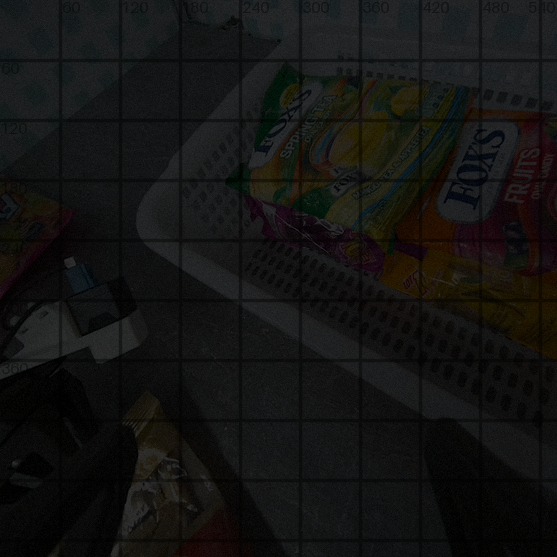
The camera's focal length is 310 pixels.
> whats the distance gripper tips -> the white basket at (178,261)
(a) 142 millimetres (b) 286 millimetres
a
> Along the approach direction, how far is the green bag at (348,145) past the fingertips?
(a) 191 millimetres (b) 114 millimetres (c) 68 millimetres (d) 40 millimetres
a
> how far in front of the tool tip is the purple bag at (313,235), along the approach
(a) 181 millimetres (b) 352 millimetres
a
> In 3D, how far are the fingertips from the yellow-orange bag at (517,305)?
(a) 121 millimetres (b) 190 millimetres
b
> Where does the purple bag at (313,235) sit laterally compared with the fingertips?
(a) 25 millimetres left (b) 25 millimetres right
b
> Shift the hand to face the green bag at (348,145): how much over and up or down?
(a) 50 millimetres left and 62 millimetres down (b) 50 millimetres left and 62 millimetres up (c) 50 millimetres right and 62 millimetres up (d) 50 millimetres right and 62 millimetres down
c
